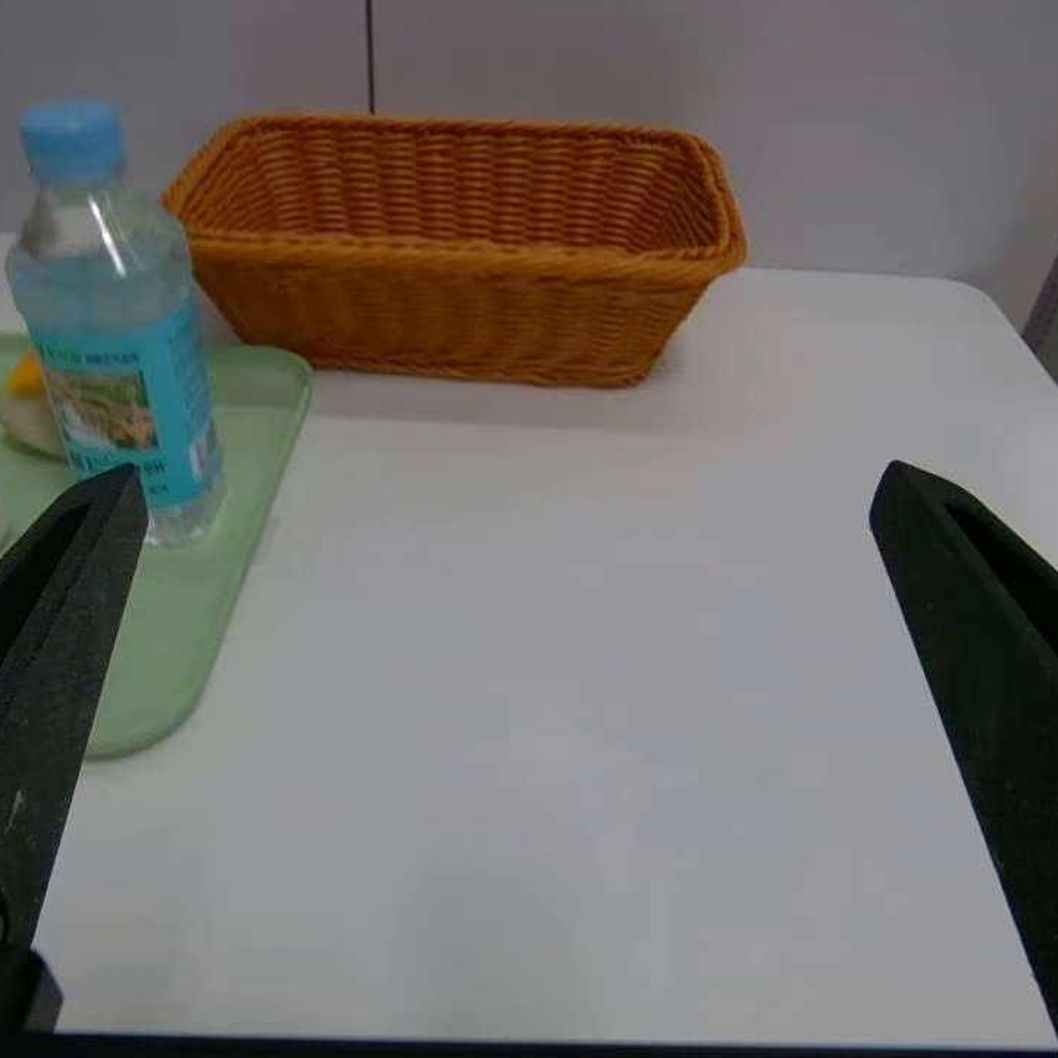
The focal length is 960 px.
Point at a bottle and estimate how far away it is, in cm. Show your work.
Position in the image: (99, 266)
Endpoints: (31, 337), (195, 310)
Apparent span = sqrt((195 - 31)^2 + (337 - 310)^2) = 166 px
Actual span: about 5.9 cm
Distance from the camera = focal length * actual span / apparent span = 960 * 5.9 / 166 = 34.1 cm
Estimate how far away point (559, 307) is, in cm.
46.6
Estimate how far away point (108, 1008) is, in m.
0.264
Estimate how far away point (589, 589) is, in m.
0.394
